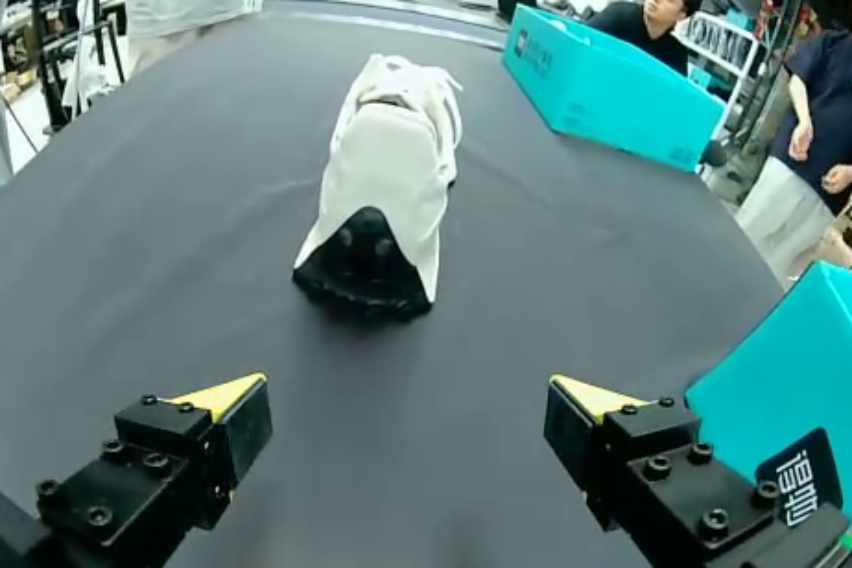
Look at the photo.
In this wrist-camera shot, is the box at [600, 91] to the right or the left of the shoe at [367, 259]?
right
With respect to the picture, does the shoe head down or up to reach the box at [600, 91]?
up
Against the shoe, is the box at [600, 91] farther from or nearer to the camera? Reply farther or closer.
farther
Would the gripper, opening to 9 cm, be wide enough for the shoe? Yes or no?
yes
